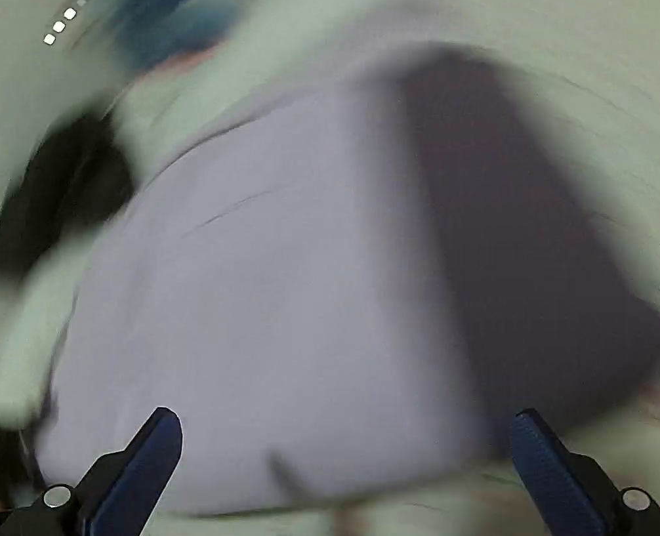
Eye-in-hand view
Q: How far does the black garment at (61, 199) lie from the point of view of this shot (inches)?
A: About 31.8 inches from the camera.
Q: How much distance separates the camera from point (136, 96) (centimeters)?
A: I'd say 96.2 centimeters.
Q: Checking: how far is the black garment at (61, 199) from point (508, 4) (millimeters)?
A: Somewhere around 973 millimeters.
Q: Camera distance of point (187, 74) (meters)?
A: Estimated at 0.978 meters.
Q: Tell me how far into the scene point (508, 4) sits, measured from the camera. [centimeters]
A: Depth: 38.2 centimeters.
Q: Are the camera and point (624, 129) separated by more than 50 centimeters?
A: No
